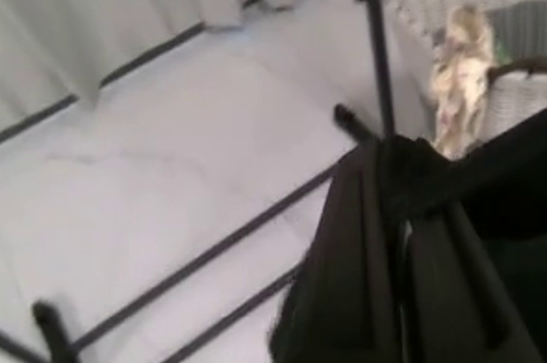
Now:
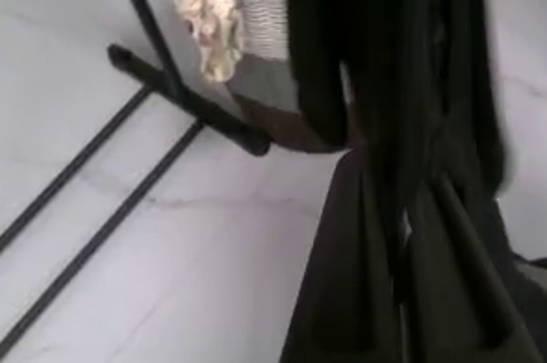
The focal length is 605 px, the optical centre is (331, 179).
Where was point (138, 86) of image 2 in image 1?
[352, 145]
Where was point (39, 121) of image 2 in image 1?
[260, 159]
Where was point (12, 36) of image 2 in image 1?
[255, 80]
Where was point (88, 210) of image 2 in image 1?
[283, 249]
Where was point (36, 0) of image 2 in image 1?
[282, 54]
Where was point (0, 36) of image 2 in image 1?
[246, 78]
